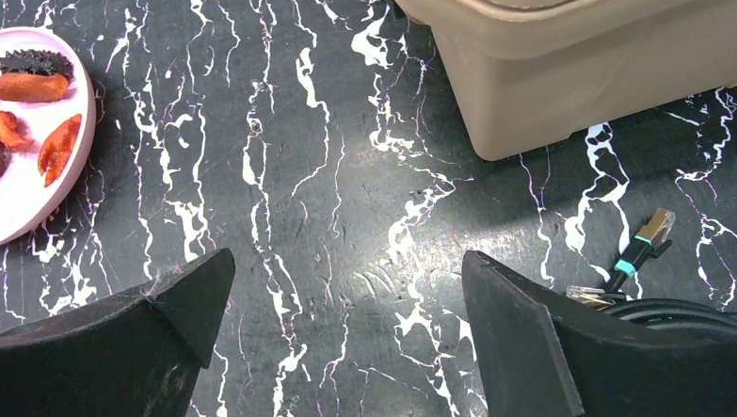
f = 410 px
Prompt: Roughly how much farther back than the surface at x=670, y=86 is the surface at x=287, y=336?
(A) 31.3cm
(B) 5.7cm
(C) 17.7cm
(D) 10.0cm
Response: (B) 5.7cm

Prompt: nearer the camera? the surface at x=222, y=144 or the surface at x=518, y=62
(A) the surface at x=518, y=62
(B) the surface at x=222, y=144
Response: (A) the surface at x=518, y=62

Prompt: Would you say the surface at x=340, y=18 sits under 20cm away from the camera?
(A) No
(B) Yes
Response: (A) No

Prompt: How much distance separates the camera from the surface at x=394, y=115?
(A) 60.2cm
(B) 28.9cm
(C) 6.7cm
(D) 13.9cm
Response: (B) 28.9cm

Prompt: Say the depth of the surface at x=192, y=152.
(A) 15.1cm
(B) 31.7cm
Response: (B) 31.7cm

